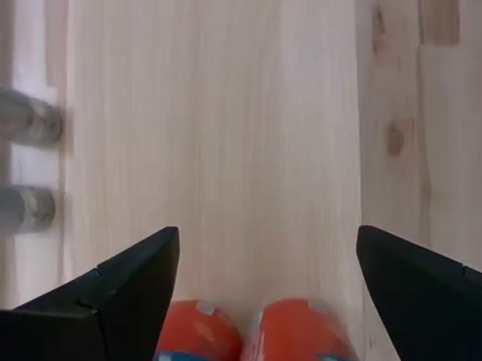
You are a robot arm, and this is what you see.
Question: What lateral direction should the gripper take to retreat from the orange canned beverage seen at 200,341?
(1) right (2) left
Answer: 1

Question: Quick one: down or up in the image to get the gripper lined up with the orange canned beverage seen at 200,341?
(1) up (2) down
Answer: 2

